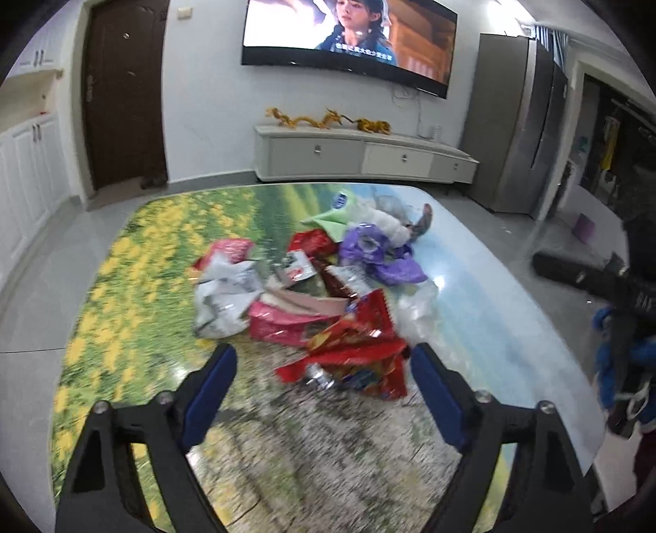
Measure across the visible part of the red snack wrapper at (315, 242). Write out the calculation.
True size ≈ 4.7 cm
Edges: (288, 246), (332, 240)
Size in pixels = √((332 − 288)² + (246 − 240)²) = 44 px
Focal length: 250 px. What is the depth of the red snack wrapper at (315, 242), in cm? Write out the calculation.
Depth = focal length × true size ÷ size in pixels = 250 × 4.7 ÷ 44 = 26.7 cm
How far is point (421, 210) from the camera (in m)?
0.422
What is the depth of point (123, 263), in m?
0.246
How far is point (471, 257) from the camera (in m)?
0.332
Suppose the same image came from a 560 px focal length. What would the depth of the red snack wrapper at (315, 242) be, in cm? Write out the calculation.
Depth = focal length × true size ÷ size in pixels = 560 × 4.7 ÷ 44 = 59.8 cm
